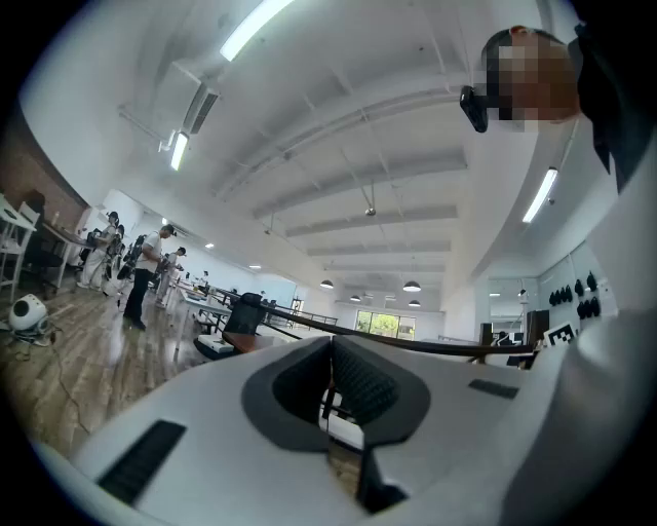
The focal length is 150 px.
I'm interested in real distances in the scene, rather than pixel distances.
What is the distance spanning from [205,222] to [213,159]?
1740 mm

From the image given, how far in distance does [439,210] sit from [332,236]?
3351 mm

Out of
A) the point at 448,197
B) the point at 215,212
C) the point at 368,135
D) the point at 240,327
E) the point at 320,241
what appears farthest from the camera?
the point at 320,241

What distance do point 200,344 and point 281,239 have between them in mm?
4759

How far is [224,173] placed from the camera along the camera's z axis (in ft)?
9.515

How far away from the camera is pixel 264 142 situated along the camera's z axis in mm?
2170

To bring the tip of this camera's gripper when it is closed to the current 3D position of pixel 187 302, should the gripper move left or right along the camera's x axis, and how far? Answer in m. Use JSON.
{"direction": "left", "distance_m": 2.010}

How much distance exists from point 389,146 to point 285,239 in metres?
4.556

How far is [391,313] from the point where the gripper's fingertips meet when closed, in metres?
6.795

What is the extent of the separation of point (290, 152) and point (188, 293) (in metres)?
2.971

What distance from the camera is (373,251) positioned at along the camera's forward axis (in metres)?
5.323

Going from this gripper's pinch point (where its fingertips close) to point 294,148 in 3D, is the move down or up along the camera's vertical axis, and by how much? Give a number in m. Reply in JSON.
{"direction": "up", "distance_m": 1.927}

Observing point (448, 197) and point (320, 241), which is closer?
point (448, 197)

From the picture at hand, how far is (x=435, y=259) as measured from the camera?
15.772ft

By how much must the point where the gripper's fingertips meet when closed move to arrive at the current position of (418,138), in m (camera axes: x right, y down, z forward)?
(1.345, -1.939, 1.673)

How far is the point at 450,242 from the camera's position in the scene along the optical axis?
4102 millimetres

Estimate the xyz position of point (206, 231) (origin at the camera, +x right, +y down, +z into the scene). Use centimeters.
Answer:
(-335.6, -83.9, 357.1)

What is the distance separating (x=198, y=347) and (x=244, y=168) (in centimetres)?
320.8

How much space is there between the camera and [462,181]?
2.203 meters

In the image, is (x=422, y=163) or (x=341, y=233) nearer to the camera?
(x=422, y=163)

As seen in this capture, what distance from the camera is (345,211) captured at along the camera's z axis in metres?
3.967

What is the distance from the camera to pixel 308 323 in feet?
5.137

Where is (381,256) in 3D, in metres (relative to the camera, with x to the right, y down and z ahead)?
(1.909, -0.214, 5.493)

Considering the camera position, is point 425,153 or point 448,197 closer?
point 425,153

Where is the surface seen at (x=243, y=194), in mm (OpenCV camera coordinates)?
(-2323, -1842, 3718)

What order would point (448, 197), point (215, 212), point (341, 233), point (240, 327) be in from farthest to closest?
point (341, 233)
point (215, 212)
point (448, 197)
point (240, 327)

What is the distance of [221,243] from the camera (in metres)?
3.952
